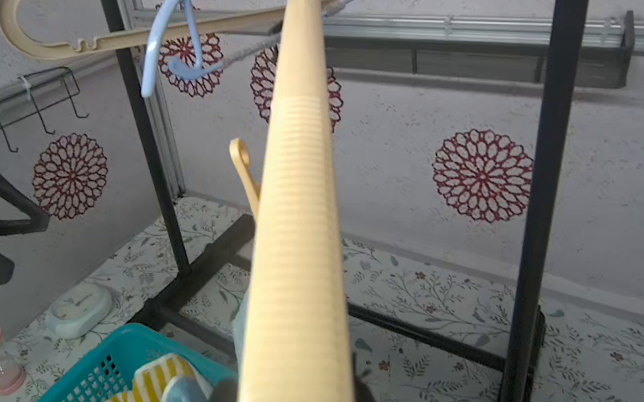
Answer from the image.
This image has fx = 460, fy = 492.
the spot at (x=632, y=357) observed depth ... 716 mm
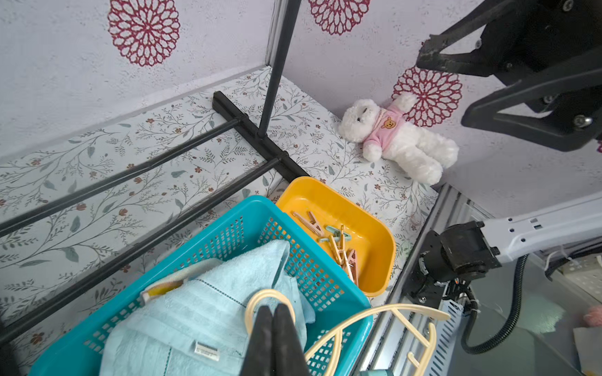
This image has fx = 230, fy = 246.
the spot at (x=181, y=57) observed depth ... 587 mm
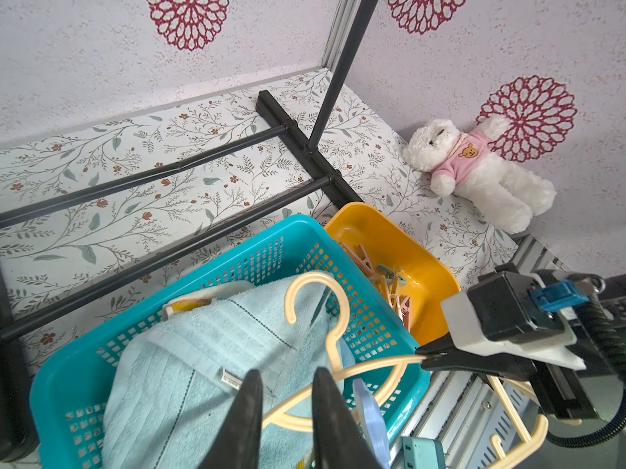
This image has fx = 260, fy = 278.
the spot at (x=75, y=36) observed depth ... 405 mm
